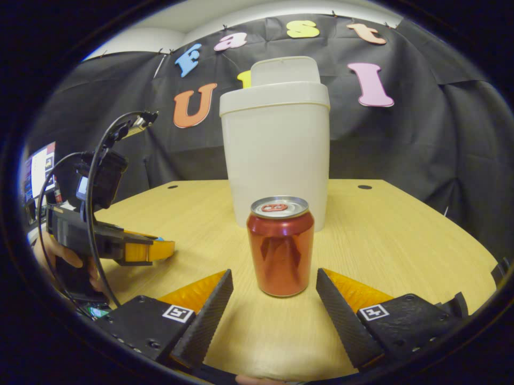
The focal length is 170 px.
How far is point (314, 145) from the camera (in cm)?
25.2
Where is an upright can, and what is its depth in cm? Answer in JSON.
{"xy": [280, 245], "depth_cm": 14.0}
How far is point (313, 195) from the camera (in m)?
0.286
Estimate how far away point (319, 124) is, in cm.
24.0
